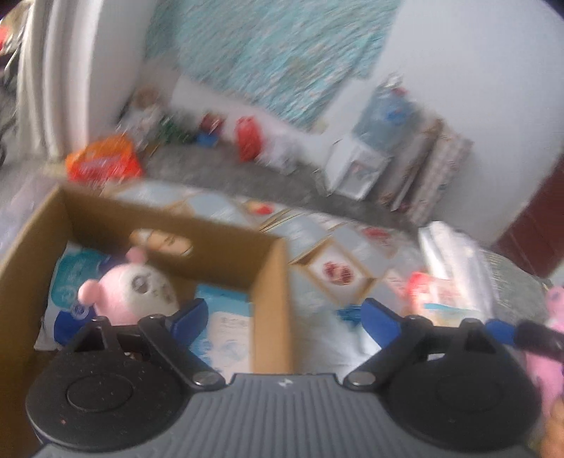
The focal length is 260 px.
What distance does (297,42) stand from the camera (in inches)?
47.96

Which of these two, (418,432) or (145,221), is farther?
(145,221)

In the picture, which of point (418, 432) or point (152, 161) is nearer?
point (418, 432)

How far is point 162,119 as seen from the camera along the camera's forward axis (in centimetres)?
132.0

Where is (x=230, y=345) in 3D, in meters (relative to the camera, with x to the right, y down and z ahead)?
(-0.062, 0.125, 0.286)

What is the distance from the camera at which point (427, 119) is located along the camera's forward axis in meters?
1.389

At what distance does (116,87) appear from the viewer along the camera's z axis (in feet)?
3.376

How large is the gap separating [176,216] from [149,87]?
153.9 cm

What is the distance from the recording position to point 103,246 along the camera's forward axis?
0.283 metres

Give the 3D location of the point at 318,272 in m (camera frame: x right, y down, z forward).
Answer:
(0.058, 0.057, 0.439)

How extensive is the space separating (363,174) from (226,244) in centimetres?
149.0

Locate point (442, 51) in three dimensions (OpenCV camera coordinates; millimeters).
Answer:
(1010, -1199, 1118)

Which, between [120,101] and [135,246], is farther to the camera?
[120,101]

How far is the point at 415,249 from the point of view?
60.9 centimetres

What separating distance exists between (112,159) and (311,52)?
4.077 ft

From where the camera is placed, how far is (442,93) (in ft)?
4.281

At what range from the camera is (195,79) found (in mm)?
1305

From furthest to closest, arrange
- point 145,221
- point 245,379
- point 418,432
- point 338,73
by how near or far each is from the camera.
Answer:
point 338,73 → point 145,221 → point 245,379 → point 418,432

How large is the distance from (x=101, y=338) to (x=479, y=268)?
744mm

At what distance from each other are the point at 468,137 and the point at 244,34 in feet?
5.532

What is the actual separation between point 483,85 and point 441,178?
0.821 m

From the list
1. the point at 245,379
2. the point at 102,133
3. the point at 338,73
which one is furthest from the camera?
the point at 338,73

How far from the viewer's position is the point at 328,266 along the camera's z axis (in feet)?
1.506
